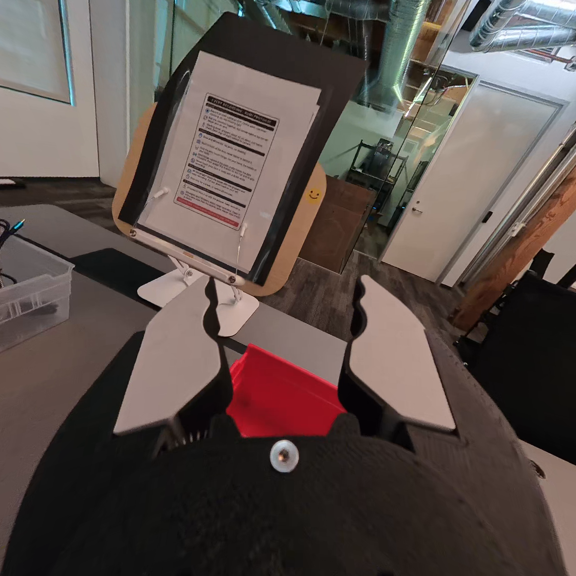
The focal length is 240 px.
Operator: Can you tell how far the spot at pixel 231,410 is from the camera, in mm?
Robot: Roughly 351 mm
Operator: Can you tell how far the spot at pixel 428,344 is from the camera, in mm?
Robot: Roughly 82 mm
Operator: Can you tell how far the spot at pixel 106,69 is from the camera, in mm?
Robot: Roughly 2462 mm
